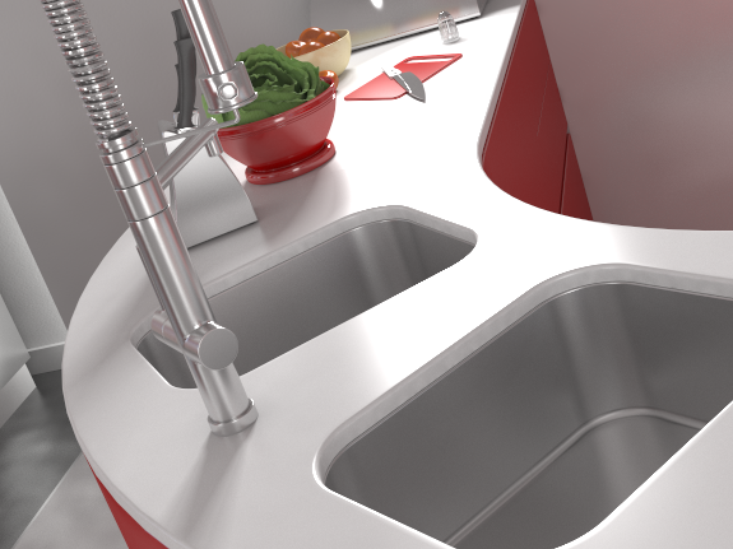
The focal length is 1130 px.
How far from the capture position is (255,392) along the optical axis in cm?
118

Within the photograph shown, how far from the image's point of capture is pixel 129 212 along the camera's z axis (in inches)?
40.6

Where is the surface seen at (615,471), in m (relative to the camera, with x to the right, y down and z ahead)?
(0.26, 0.20, 1.17)

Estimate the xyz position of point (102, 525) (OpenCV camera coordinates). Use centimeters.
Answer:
(-65, 62, 283)

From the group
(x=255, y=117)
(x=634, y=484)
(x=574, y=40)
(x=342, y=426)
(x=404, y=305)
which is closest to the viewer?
(x=342, y=426)

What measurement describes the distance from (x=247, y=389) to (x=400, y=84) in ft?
3.60

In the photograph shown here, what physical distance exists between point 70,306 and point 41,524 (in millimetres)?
783

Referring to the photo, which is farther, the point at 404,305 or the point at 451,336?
the point at 404,305

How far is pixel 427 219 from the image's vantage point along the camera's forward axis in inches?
59.1

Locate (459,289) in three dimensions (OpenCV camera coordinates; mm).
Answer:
(103, 17, 1250)

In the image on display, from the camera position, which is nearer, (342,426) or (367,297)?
(342,426)

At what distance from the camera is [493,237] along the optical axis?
1353mm

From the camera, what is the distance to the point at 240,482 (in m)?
1.03

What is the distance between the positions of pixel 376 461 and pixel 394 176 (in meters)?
0.68

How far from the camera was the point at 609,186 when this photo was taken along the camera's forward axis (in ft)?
9.81

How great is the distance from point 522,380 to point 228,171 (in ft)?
2.12

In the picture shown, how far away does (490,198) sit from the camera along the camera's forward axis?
1478 mm

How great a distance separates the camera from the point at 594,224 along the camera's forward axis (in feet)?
4.24

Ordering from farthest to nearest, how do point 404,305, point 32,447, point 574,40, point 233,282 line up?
point 32,447 > point 574,40 > point 233,282 > point 404,305

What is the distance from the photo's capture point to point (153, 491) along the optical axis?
1.06 metres

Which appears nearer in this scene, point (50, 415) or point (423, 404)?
point (423, 404)

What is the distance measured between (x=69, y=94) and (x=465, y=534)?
7.73 ft

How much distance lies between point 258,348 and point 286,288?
9 cm
